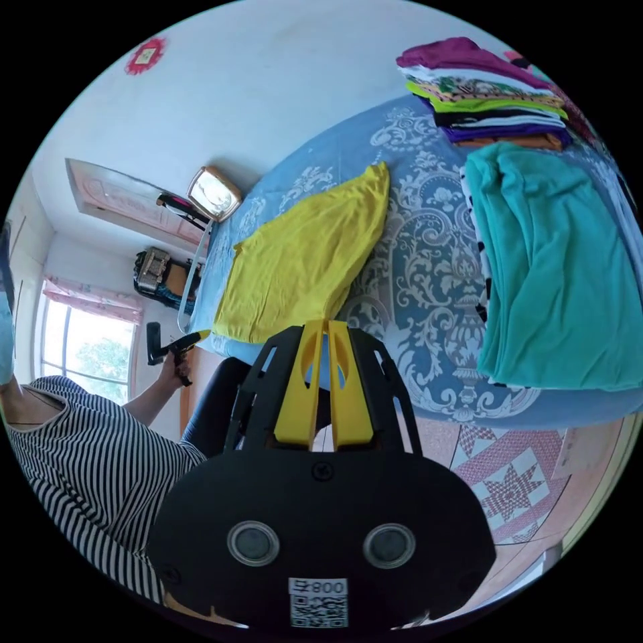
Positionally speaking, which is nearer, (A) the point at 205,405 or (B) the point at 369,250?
(B) the point at 369,250

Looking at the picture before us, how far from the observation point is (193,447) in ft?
1.60

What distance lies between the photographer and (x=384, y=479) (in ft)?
0.14

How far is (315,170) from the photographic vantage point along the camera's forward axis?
655 mm

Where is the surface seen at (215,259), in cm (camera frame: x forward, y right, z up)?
(129.6, -87.2, 53.9)

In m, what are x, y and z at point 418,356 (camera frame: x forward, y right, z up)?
(0.288, 0.157, -0.049)

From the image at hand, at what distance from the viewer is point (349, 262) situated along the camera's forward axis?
0.41 metres

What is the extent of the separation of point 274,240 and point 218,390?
634 millimetres

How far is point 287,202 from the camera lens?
0.74 m

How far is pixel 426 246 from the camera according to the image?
0.32 m

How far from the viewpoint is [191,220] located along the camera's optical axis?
1.53 m

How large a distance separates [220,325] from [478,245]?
0.91 meters

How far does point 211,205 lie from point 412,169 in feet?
5.61

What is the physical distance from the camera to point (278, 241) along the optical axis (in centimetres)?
66.1

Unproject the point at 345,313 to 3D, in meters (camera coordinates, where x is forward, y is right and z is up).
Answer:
(0.408, 0.047, 0.031)

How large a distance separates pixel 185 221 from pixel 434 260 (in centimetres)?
270.2

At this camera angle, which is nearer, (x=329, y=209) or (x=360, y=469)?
(x=360, y=469)

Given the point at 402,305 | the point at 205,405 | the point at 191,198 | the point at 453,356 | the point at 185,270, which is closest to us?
the point at 453,356

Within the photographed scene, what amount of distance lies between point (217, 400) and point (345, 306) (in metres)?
0.60

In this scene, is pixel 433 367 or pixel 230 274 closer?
pixel 433 367

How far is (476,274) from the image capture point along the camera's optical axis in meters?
0.25

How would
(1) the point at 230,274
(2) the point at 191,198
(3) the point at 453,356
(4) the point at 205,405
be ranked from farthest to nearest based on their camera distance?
1. (2) the point at 191,198
2. (1) the point at 230,274
3. (4) the point at 205,405
4. (3) the point at 453,356

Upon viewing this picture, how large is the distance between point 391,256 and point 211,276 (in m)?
1.36
